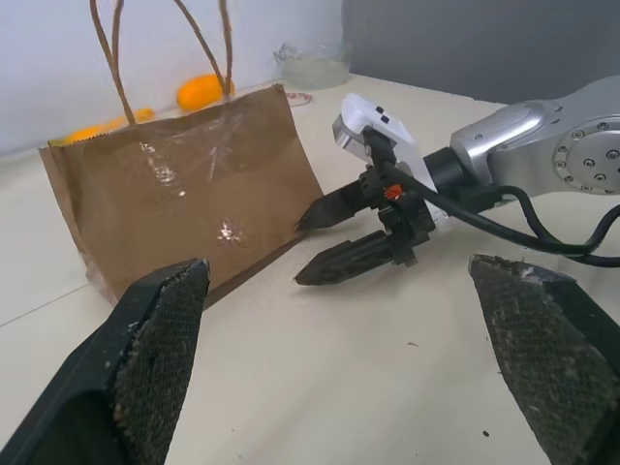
Input: The spot at pixel (323, 396): less than 10 cm from camera?
Output: No.
Input: Which lies at the greater depth: the spot at pixel (279, 147) or the spot at pixel (285, 68)? Use a full sentence.
Output: Given the spot at pixel (279, 147) and the spot at pixel (285, 68), the farther one from the lens is the spot at pixel (285, 68).
Input: Range to the bag seen at (185, 184)? (in cm) Use a full sentence.
Output: From where the picture was taken, the bag seen at (185, 184) is about 27.8 cm away.
